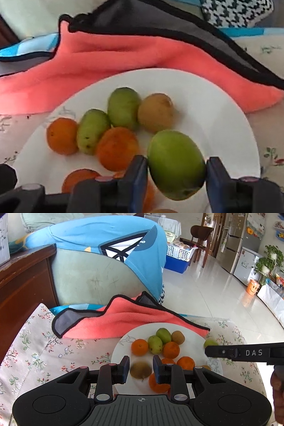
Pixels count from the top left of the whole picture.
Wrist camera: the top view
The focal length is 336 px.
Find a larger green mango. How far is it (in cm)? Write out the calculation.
Position in the image: (177, 163)
Opposite edges: (159, 131), (191, 195)
Size in pixels = sqrt((191 - 159)^2 + (195 - 131)^2) = 72 px
Real size ≈ 3.0 cm
Depth = focal length * real size / size in pixels = 336 * 3.0 / 72 = 14.0 cm
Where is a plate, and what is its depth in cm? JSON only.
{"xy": [224, 107], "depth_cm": 22.7}
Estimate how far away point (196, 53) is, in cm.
26.7
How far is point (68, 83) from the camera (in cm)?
30.4
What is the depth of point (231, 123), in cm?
21.7
